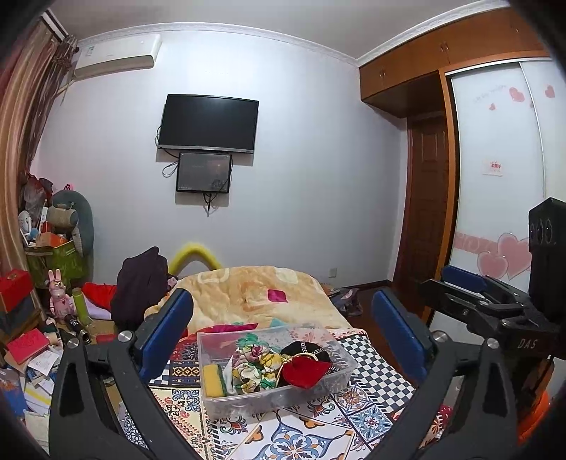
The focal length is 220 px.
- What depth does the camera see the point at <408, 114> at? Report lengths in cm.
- Around 193.9 cm.
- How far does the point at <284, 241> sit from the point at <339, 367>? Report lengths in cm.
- Best guess: 153.1 cm.
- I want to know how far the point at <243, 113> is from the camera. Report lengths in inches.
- 57.9 in.
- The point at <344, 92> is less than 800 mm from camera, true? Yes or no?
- No.
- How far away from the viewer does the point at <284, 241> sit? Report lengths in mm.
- Maybe 1860 mm.
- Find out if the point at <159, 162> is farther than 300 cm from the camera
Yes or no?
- No.
